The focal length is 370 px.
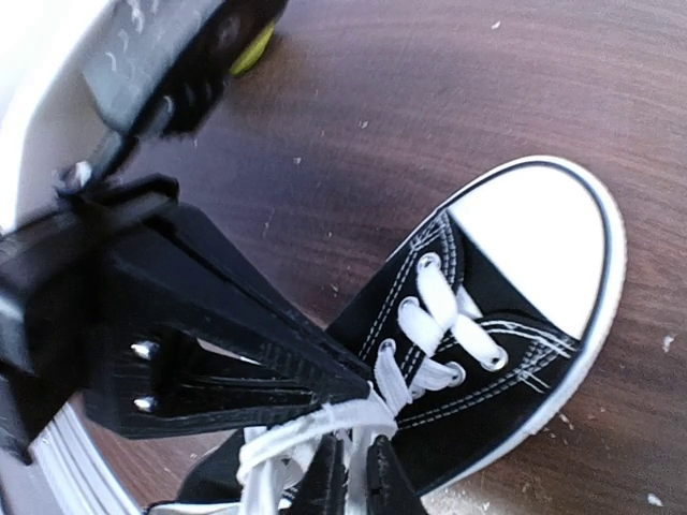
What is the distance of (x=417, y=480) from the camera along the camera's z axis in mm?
117

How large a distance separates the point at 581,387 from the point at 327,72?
0.245 meters

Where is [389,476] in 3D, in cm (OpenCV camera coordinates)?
(0.9, 4.8, 6.9)

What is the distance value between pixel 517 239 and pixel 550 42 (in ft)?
0.486

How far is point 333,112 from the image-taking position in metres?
0.224

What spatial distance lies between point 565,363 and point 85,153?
0.162 metres

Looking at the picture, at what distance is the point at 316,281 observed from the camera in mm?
192

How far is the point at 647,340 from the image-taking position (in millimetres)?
113

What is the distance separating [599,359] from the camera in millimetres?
122

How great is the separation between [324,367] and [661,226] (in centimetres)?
15.6

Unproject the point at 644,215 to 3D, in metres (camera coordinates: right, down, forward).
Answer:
(0.134, -0.018, 0.127)

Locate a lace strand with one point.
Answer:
(323, 423)

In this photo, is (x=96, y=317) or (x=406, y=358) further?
(x=406, y=358)

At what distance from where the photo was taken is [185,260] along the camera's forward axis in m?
0.085

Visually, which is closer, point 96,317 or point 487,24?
point 96,317

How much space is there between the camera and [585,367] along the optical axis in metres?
0.107

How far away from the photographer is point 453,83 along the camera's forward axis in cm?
19.0
